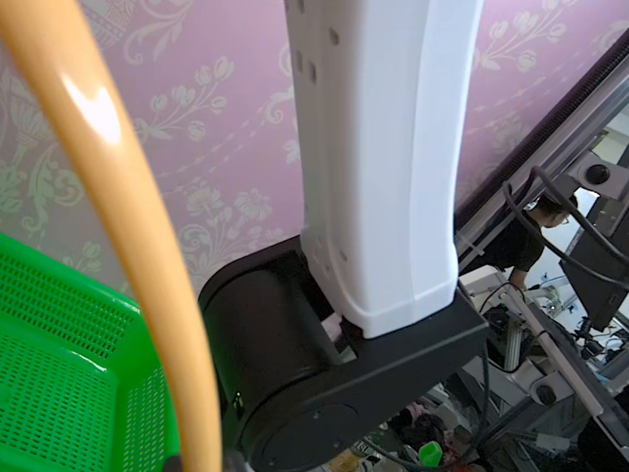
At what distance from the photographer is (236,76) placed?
0.538 metres

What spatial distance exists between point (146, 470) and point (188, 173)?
32.0 centimetres

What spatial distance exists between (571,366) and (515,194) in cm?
20.5

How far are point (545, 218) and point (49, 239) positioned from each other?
62.5 cm

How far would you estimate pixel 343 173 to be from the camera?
180mm

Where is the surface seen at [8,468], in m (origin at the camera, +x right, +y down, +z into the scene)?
(-0.268, 0.192, 0.389)

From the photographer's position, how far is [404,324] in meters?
0.244

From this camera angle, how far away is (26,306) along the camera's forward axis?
22.49 inches

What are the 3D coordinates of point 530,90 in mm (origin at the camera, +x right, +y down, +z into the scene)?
(250, -168, 649)

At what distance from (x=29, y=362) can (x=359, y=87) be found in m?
0.578

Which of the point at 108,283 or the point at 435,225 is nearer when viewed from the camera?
the point at 435,225

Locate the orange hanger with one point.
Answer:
(95, 127)

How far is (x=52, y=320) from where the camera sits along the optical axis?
59.3 cm

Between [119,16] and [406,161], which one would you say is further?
[119,16]

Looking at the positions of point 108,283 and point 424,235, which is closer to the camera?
point 424,235

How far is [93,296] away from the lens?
0.602 metres

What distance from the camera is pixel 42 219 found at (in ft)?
1.799

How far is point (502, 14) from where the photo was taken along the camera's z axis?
589 mm
